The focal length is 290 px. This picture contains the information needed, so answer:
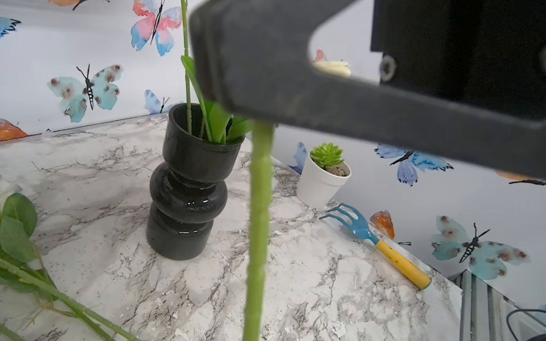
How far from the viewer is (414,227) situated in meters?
0.716

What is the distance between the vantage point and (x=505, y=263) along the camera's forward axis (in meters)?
0.653

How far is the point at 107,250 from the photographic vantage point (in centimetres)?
35.3

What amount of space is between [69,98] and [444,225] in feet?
2.615

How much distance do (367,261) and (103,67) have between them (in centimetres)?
61.2

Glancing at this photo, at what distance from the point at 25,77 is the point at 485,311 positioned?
0.894m

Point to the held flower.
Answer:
[256, 236]

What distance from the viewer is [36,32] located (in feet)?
1.377

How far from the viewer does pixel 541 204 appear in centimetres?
60.5

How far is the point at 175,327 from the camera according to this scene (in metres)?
0.317

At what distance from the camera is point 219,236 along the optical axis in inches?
18.12

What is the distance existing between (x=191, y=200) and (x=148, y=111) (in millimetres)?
438

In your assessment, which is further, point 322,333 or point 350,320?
point 350,320

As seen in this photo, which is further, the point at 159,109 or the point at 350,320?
the point at 159,109

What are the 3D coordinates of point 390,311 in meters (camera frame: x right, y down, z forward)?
(0.179, 0.210, 0.493)

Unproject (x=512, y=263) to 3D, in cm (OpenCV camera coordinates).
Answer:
(45.2, 17.0, 64.9)

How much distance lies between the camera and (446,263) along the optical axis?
0.703 meters

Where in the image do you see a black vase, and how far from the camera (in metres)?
(188,190), 0.347 metres

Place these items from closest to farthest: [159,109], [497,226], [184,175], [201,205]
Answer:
[184,175] < [201,205] < [497,226] < [159,109]
